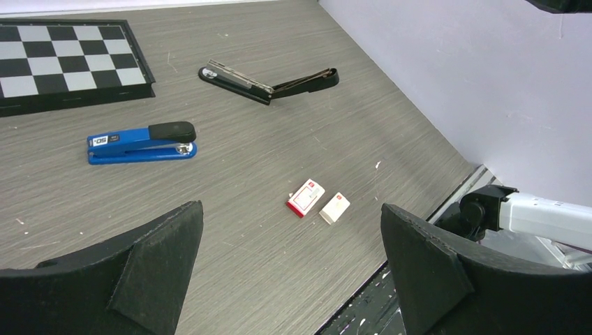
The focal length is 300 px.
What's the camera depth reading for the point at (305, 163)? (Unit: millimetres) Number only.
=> 581
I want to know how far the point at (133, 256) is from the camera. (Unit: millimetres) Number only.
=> 84
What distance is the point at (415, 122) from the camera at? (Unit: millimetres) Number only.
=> 798
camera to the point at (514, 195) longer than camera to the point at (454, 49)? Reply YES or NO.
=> NO.
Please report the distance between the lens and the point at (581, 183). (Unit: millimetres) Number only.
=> 673
